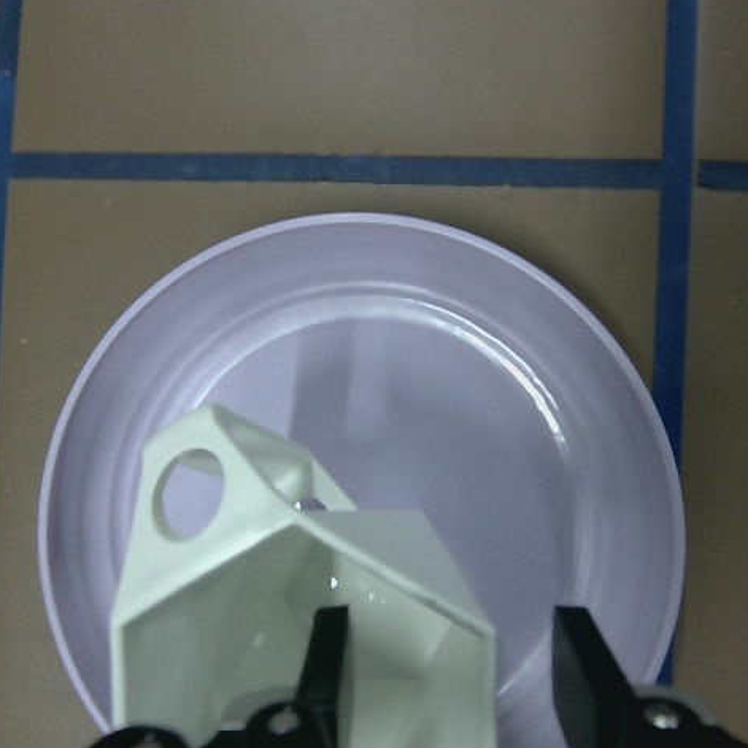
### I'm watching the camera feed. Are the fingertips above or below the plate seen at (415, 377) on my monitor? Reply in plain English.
In the image, the fingertips are below the plate seen at (415, 377).

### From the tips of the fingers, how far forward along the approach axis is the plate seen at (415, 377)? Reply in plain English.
That'd be 8.7 centimeters.

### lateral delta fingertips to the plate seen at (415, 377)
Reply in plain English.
0.8 centimeters left, more or less.

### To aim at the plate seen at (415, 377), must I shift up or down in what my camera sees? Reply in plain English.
Looks like up.

